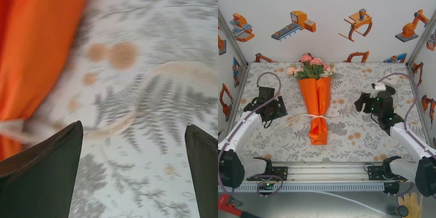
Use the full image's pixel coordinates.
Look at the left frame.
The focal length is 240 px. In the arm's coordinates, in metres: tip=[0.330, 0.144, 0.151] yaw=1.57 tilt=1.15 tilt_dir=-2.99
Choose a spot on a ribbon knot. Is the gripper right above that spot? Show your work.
Ribbon knot: pixel (0, 126)
Going straight down, the gripper lands at: (173, 143)
Gap right in the picture ≈ -0.213 m
Gap up in the picture ≈ 0.022 m
Picture right, in the arm's axes = (cos(yaw), sin(yaw)) = (cos(1.57), sin(1.57)) = (0.001, 1.000)
Picture up, in the arm's axes = (-sin(yaw), cos(yaw)) = (-1.000, 0.001)
Move = gap right × picture right + gap up × picture up = -0.213 × (0.001, 1.000) + 0.022 × (-1.000, 0.001) = (-0.022, -0.213) m
Goal = tip + move = (0.330, 0.144) + (-0.022, -0.213) = (0.308, -0.069) m
Distance to move = √((-0.022)² + (-0.213)²) = 0.214 m
Lined up (within 0.02 m)? 0.214 ≥ 0.02, so no
